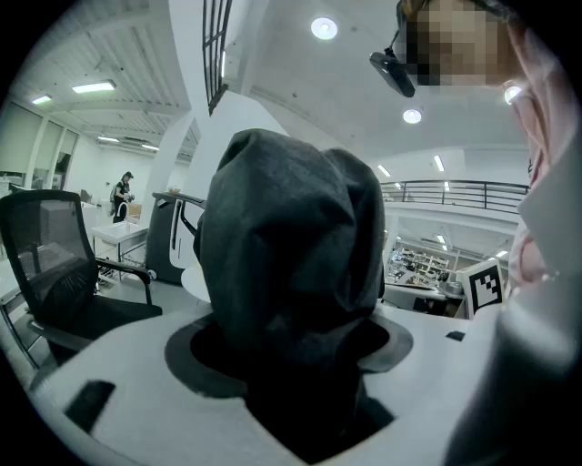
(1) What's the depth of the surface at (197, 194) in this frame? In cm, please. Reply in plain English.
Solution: In this image, the depth of the surface at (197, 194) is roughly 243.2 cm.
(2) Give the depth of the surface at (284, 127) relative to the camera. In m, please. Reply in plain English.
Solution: Looking through the camera, the surface at (284, 127) is about 6.355 m away.
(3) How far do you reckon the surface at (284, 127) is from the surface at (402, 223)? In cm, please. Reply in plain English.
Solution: The Euclidean distance from the surface at (284, 127) to the surface at (402, 223) measures 721.6 cm.
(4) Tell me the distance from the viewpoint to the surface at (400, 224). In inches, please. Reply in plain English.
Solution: The depth of the surface at (400, 224) is 161.3 in.
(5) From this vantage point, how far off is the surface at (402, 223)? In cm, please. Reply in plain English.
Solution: Relative to the camera, the surface at (402, 223) sits at a depth of 411.4 cm.
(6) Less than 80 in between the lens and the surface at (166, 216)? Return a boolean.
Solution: True
